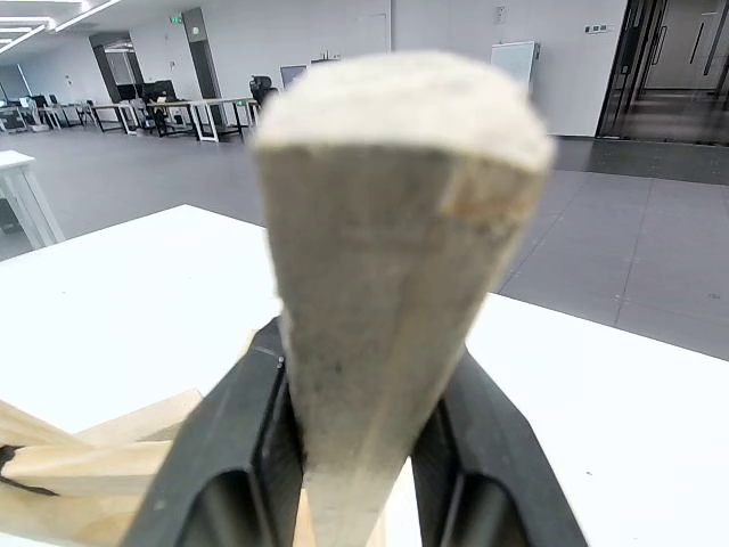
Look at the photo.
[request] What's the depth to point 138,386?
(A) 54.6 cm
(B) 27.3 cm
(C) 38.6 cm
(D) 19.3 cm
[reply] B
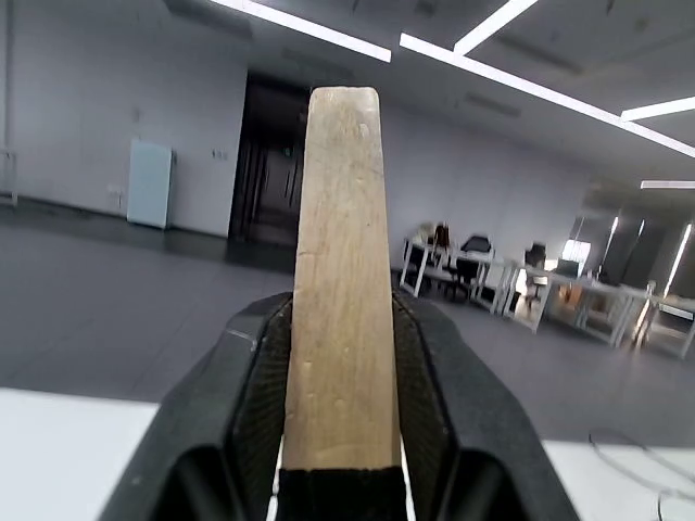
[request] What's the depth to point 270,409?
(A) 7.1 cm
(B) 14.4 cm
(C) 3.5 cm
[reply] A
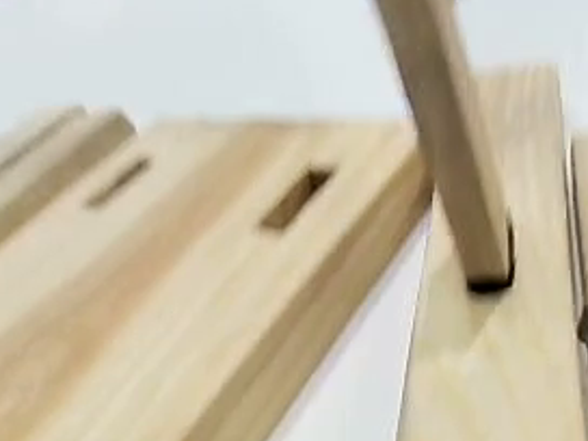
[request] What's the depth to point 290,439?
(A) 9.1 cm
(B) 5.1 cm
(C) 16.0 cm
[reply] C
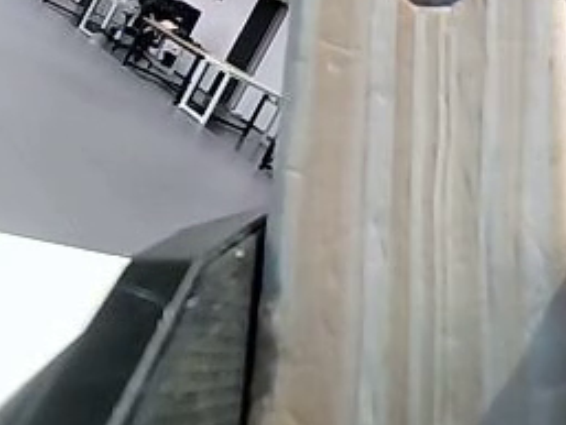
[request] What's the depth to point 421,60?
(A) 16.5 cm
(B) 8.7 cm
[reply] B
